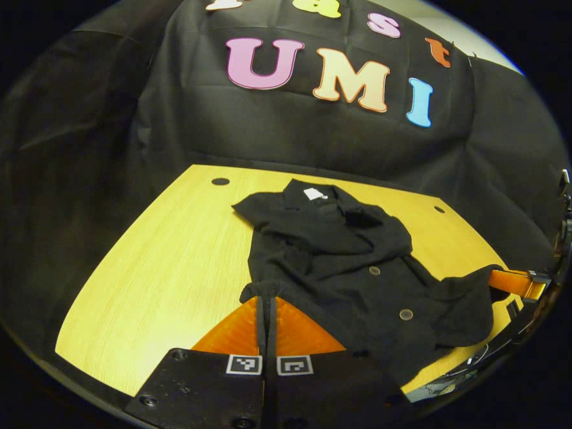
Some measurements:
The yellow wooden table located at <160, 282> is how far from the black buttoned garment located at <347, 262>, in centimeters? 27.5
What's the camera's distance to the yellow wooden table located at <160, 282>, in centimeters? 22.8
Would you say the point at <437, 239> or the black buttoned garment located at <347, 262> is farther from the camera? point at <437, 239>
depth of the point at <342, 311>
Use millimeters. 226
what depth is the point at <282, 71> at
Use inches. 23.6
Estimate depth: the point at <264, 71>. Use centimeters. 59.5
